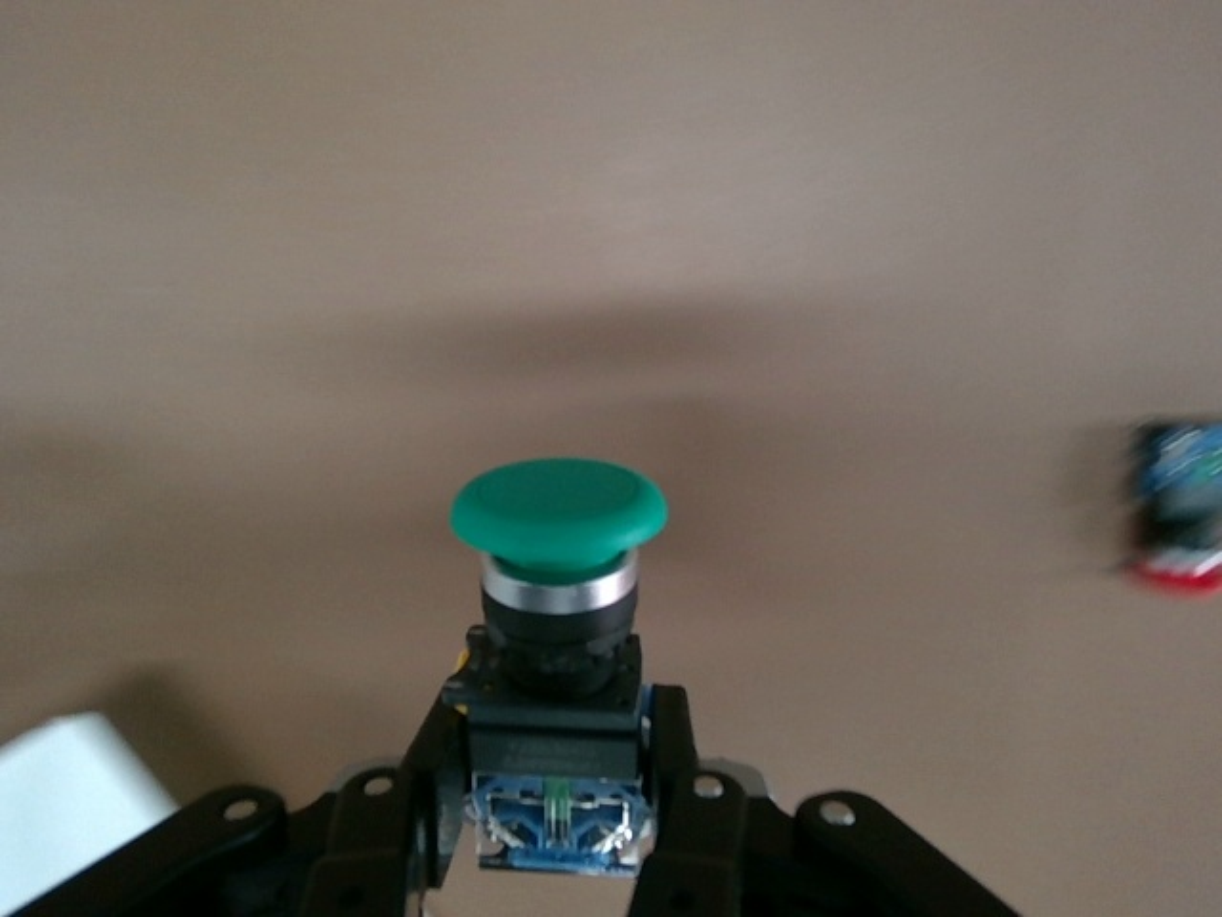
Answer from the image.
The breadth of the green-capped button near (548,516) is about 0.040 meters.
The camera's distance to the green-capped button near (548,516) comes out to 0.134 meters.
